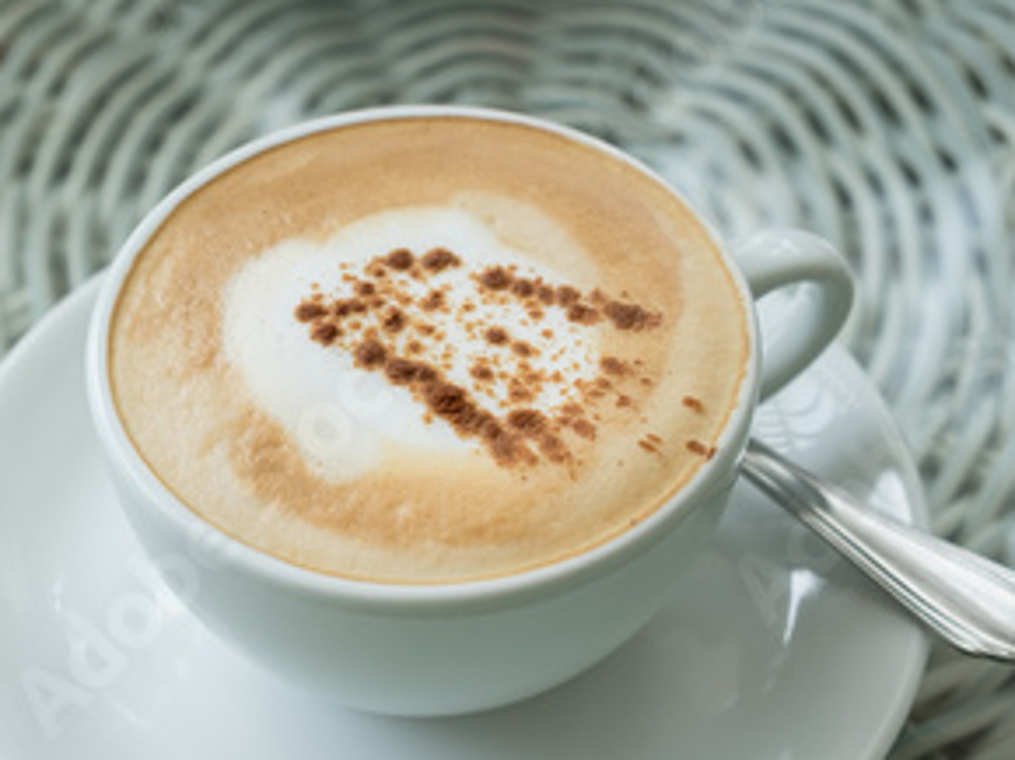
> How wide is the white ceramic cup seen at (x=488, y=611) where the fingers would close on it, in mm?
106 mm
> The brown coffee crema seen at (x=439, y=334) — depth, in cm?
The depth is 40.4 cm.
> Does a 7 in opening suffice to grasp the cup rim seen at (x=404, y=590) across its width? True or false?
True.
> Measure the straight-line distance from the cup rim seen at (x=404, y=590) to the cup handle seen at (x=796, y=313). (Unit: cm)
Around 9.3 cm.
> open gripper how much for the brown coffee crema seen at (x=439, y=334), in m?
Looks like 0.095 m.
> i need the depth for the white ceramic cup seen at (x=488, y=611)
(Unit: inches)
The white ceramic cup seen at (x=488, y=611) sits about 14.7 in away.
